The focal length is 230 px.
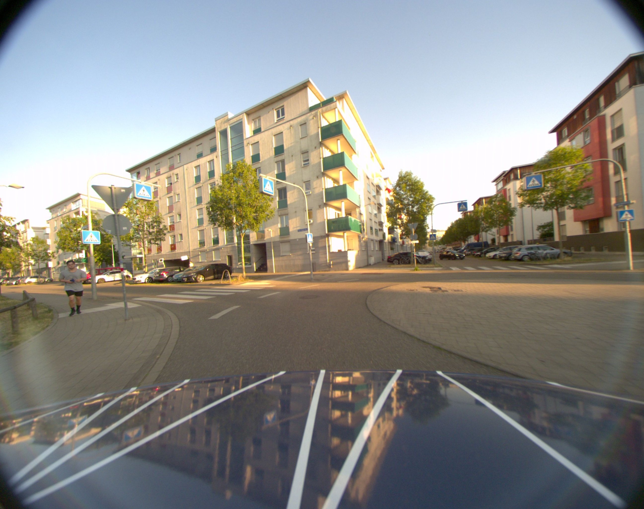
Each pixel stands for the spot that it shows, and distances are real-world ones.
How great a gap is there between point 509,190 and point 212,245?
51.3 metres

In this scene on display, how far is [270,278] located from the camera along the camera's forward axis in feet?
59.4

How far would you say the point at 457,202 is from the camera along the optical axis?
21.3m

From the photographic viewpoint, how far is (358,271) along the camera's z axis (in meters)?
19.3

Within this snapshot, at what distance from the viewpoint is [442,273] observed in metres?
15.4

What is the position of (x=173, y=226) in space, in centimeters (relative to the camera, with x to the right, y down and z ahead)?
(-2156, -438, 3256)

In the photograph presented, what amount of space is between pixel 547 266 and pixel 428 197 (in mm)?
9938

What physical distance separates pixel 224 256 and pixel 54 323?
21.3m

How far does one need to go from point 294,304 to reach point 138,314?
5203mm

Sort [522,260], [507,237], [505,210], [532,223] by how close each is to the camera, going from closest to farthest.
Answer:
[522,260] < [505,210] < [532,223] < [507,237]

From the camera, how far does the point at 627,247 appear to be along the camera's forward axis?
1807 cm

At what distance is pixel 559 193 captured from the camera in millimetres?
15846

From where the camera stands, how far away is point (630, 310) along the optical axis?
16.9 ft

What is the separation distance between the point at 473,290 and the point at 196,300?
1132 centimetres

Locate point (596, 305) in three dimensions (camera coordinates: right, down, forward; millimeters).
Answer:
(6860, 1224, 5676)

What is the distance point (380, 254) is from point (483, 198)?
1863 inches

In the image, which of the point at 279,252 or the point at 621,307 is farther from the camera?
the point at 279,252

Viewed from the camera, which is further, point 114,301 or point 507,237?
point 507,237

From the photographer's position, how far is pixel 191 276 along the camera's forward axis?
720 inches

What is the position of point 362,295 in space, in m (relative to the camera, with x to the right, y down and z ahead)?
(1.46, 1.44, 8.51)

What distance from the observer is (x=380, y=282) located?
40.9 feet

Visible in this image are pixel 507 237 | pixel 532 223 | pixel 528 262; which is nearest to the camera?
pixel 528 262

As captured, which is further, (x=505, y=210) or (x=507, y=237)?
(x=507, y=237)
